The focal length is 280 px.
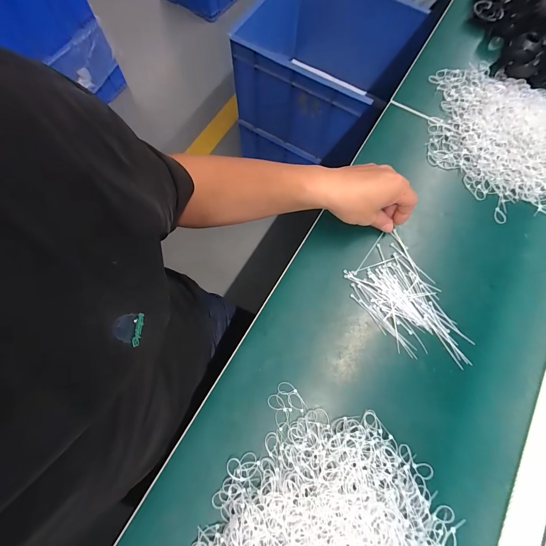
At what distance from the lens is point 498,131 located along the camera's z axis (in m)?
0.449

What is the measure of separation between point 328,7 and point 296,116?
1.236ft

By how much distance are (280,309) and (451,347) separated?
0.218m

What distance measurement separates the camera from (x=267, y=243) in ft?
3.588

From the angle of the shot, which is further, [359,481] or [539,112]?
[539,112]

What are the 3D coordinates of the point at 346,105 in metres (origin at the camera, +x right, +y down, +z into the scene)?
(0.191, -0.435, 0.741)

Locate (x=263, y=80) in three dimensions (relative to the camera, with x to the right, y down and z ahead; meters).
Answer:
(-0.028, -0.553, 0.818)

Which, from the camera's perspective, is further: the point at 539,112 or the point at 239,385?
the point at 539,112

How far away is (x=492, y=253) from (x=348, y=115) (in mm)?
547

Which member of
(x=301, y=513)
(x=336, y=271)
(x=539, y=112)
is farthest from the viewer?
(x=539, y=112)

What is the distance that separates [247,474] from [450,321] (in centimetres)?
30.6

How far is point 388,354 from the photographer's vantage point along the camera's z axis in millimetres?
355

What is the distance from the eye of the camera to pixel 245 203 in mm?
349

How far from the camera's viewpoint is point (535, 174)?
1.413 ft

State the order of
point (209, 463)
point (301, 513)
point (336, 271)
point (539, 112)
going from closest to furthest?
point (301, 513)
point (209, 463)
point (336, 271)
point (539, 112)

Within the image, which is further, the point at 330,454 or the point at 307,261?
the point at 307,261

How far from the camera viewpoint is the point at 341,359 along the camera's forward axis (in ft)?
1.152

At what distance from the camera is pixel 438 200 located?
429 millimetres

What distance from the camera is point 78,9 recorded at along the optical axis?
3.459ft

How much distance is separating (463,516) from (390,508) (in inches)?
3.38

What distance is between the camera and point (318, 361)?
349 mm

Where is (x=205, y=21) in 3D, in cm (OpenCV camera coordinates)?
(-38.4, -143.2, 162.1)

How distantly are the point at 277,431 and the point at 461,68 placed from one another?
0.660 meters
